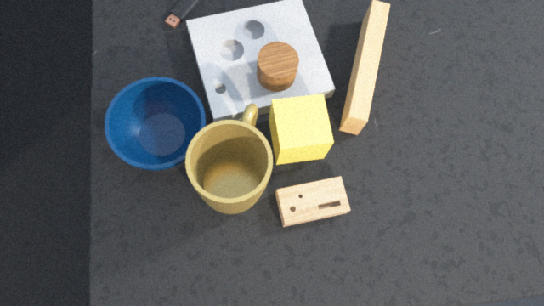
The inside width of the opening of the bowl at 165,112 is 84 millimeters.
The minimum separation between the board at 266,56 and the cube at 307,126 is 8 millimeters.
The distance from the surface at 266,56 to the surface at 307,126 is 81 millimeters.
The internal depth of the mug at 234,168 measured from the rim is 76 millimeters.
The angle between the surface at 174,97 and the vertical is 32 degrees.
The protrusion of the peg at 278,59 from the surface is 29 millimeters.
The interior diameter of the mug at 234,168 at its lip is 63 millimeters.
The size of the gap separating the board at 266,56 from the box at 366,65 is 16 millimeters.
